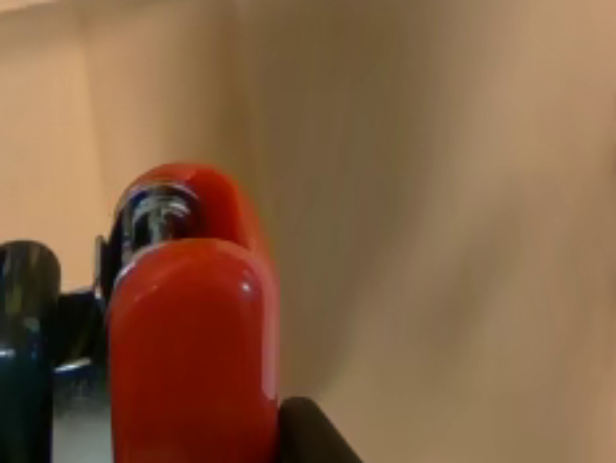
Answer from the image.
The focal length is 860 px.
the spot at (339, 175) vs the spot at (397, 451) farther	spot at (397, 451)
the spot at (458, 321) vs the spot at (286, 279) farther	spot at (458, 321)
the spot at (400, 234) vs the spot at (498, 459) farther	spot at (498, 459)
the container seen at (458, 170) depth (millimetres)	232
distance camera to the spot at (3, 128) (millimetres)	259
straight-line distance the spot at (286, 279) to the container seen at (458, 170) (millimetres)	55
